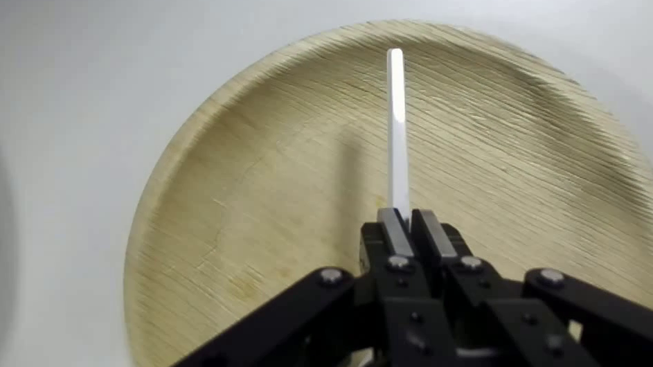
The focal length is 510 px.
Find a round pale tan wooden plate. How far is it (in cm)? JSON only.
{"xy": [264, 178], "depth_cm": 24.3}
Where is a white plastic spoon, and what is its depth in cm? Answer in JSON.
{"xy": [397, 129], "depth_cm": 18.8}
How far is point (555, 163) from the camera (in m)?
0.233
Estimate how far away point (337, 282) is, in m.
0.119
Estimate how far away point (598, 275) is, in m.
0.231
